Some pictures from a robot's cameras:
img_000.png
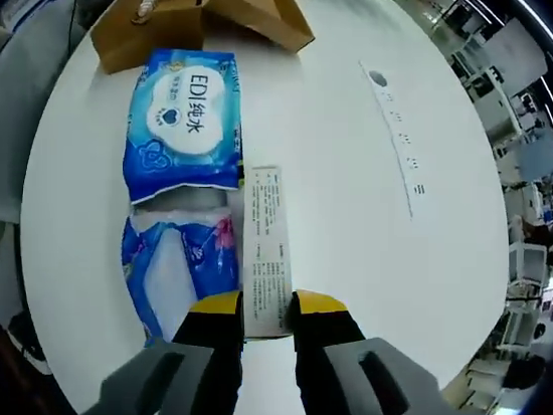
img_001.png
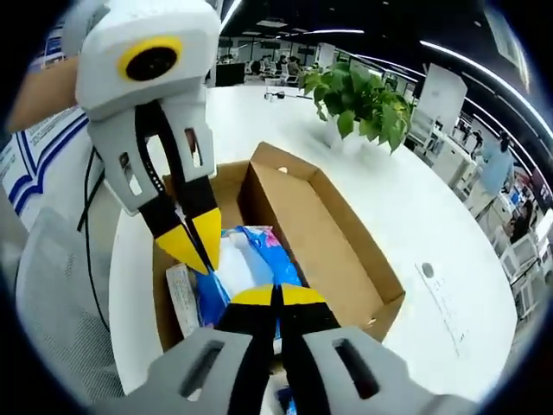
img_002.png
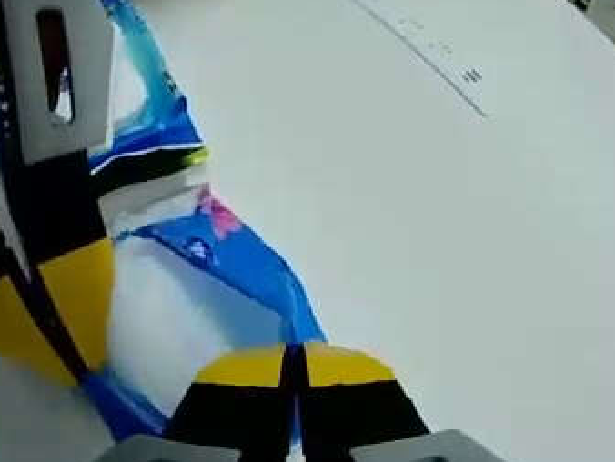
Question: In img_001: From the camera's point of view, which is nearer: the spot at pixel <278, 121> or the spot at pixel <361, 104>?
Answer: spot at pixel <361, 104>

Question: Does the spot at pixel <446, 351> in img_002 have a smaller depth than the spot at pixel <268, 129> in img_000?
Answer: yes

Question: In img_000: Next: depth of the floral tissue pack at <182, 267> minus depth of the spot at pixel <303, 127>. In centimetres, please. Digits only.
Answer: -11

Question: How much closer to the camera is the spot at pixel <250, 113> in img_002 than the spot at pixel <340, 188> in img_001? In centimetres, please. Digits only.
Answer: 19

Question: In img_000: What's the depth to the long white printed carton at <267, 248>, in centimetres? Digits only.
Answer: 13

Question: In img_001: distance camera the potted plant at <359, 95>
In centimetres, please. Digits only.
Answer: 38

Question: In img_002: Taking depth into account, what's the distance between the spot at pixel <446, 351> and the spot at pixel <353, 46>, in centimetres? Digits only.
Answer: 25

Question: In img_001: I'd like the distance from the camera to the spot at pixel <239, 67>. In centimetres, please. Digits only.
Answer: 207

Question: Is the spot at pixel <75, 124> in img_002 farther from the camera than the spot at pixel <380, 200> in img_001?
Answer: no

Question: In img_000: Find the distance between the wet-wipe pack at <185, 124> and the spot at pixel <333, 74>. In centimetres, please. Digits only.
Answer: 24

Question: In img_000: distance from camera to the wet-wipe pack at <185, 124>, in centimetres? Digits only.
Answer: 16

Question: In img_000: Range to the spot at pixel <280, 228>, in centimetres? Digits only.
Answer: 13

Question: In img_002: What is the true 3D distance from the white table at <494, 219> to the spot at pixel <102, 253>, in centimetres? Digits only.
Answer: 24

